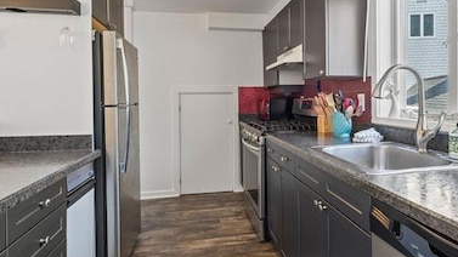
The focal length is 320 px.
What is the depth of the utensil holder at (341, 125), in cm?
246.9
